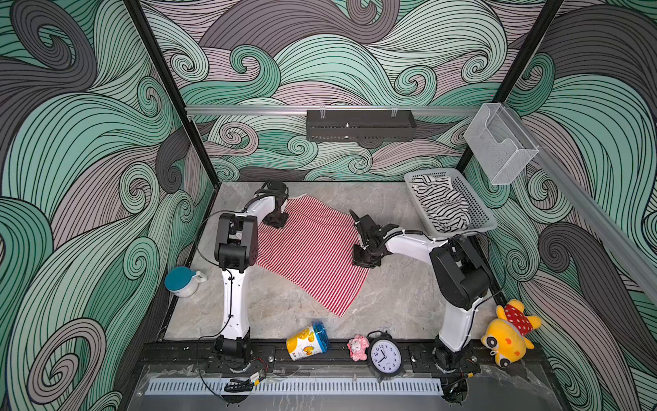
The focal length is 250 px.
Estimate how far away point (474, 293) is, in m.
0.500
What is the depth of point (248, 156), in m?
1.146
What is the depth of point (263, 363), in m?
0.733
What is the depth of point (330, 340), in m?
0.796
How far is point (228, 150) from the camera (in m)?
1.153
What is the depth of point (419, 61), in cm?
85.2
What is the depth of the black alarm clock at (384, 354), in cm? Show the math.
Physical size ≈ 10.5 cm
Opposite edges: (367, 357), (402, 351)
Size in pixels = √((402 - 367)² + (357 - 351)²) = 36 px
Depth = focal length × physical size / size in pixels = 250 × 10.5 / 36 = 72.9 cm
